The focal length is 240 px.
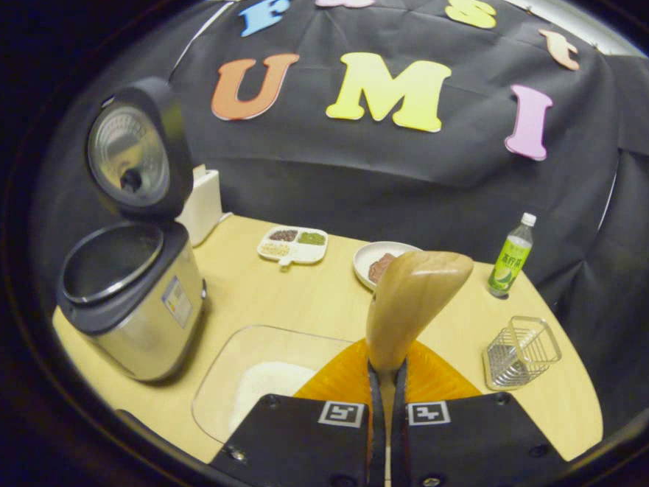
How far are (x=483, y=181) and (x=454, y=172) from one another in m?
0.105

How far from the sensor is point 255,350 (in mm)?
316

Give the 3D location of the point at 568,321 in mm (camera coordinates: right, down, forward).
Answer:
(981, 390, 529)

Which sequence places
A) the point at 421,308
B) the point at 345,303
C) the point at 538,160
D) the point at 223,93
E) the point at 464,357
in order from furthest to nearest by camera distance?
the point at 223,93 → the point at 538,160 → the point at 345,303 → the point at 464,357 → the point at 421,308

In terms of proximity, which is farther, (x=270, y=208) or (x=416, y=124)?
(x=270, y=208)

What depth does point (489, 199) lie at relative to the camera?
2.028 ft

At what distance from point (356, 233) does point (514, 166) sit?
1.985 feet

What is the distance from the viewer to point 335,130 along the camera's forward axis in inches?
26.03

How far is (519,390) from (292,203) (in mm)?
824

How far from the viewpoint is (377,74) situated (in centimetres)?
55.1

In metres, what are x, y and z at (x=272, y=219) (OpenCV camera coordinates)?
(-0.189, -0.096, 0.827)

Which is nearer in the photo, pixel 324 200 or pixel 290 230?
pixel 290 230

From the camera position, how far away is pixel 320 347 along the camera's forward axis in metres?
0.329

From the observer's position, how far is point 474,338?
1.053 ft

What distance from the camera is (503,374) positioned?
207 mm

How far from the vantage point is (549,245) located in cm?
58.3

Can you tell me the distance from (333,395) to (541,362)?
0.300 m

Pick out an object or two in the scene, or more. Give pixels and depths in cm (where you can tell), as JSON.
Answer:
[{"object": "wire basket", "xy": [521, 350]}, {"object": "wooden spoon", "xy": [417, 292]}, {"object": "divided dish", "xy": [293, 244], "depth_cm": 59.3}, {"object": "green bottle", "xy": [511, 258], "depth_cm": 38.2}, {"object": "white chopstick holder", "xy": [201, 203], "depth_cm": 53.3}, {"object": "wooden table", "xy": [256, 292], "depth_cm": 44.3}]
